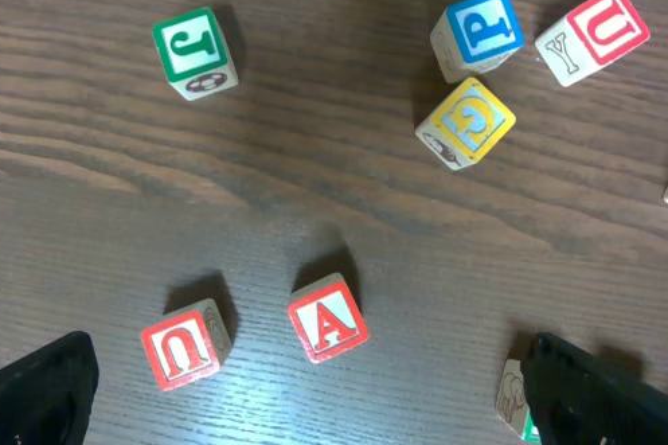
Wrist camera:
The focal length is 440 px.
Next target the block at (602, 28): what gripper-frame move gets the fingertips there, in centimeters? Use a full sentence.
In gripper coordinates, the offset from the fingertips to the block at (602, 28) is 13.9cm right, 5.7cm up and 14.6cm forward.
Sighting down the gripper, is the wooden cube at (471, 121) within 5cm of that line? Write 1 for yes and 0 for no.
0
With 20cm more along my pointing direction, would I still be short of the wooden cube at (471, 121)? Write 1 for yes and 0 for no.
0
